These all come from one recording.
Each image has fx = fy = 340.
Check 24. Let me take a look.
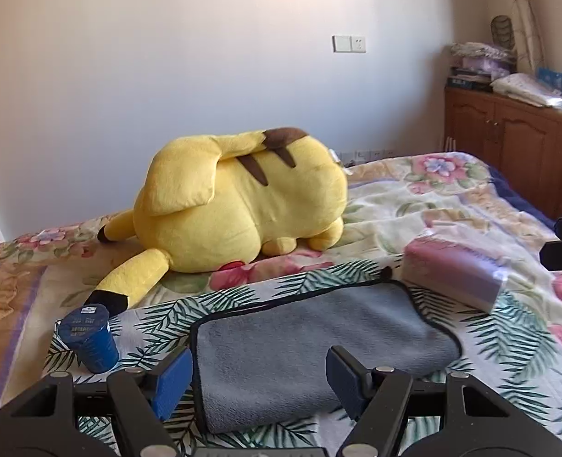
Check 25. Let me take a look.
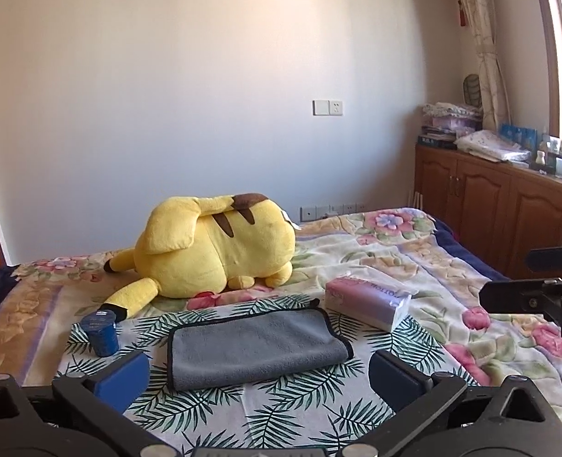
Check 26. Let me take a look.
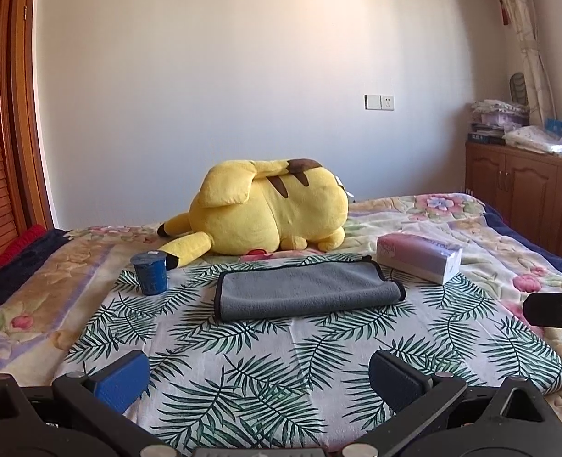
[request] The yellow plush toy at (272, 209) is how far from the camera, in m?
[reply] The yellow plush toy at (272, 209) is at a depth of 0.793 meters.
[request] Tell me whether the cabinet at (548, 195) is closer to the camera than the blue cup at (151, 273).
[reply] no
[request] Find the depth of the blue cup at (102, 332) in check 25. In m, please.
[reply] Along the camera's viewing axis, the blue cup at (102, 332) in check 25 is 0.496 meters out.
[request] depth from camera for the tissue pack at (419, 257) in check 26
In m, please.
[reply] The distance between the lens and the tissue pack at (419, 257) in check 26 is 0.586 meters.
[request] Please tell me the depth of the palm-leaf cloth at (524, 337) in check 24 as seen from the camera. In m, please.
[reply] The distance from the camera to the palm-leaf cloth at (524, 337) in check 24 is 0.349 meters.
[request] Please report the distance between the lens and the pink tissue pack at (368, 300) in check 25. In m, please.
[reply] Relative to the camera, the pink tissue pack at (368, 300) in check 25 sits at a depth of 0.600 meters.
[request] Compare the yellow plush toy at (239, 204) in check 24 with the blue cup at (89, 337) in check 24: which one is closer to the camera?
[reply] Between the blue cup at (89, 337) in check 24 and the yellow plush toy at (239, 204) in check 24, the nearer to the camera turns out to be the blue cup.
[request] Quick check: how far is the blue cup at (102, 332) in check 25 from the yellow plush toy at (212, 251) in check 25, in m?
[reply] The Euclidean distance from the blue cup at (102, 332) in check 25 to the yellow plush toy at (212, 251) in check 25 measures 0.317 meters.
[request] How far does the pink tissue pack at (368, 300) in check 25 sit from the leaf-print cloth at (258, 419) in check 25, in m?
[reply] Between the leaf-print cloth at (258, 419) in check 25 and the pink tissue pack at (368, 300) in check 25, the distance is 0.300 meters.
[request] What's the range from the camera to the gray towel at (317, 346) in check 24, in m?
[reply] The gray towel at (317, 346) in check 24 sits 0.364 meters from the camera.
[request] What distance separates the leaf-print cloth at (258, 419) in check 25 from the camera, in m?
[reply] The leaf-print cloth at (258, 419) in check 25 appears at a camera distance of 0.401 meters.
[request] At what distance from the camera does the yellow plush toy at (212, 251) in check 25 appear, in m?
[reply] The camera is separated from the yellow plush toy at (212, 251) in check 25 by 0.752 meters.
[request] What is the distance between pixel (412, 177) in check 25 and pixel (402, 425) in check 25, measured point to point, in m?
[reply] The distance of pixel (412, 177) in check 25 from pixel (402, 425) in check 25 is about 2.113 meters.
